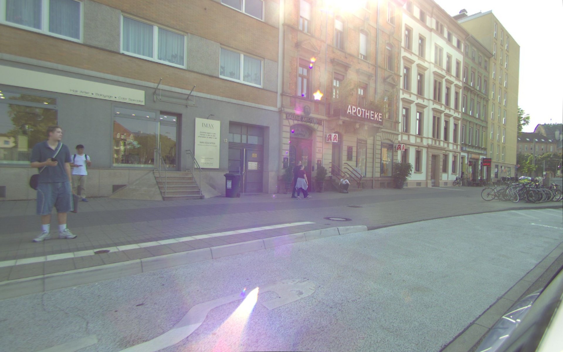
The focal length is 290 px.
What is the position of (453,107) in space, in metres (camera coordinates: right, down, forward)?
(19.05, -6.82, 31.52)

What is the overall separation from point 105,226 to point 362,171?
18.6 m

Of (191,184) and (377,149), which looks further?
(377,149)

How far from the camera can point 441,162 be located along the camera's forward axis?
29.6 metres

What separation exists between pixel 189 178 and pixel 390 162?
17550 millimetres

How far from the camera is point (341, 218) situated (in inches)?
315

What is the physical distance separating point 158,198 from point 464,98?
35.3 meters

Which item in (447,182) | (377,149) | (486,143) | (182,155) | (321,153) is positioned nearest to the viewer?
(182,155)

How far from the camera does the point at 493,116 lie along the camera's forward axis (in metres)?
39.7

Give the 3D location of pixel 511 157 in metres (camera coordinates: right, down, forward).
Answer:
(36.85, -2.28, 45.92)

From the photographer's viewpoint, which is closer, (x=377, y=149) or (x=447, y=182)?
(x=377, y=149)

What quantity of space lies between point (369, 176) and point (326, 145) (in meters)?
5.23

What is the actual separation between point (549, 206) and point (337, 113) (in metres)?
11.1

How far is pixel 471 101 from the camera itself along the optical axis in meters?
34.9

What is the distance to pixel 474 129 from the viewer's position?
35.9m

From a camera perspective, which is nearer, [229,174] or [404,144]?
[229,174]

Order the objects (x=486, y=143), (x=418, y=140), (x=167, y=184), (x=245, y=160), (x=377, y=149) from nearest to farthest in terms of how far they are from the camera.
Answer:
(x=167, y=184)
(x=245, y=160)
(x=377, y=149)
(x=418, y=140)
(x=486, y=143)

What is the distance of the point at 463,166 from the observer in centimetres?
3333

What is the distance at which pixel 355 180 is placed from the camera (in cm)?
2079

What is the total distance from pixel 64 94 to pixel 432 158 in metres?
28.8

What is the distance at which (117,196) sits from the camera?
10.9m

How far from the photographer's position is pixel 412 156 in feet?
85.5

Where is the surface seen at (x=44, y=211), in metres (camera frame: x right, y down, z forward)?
(-3.84, 0.61, 4.79)
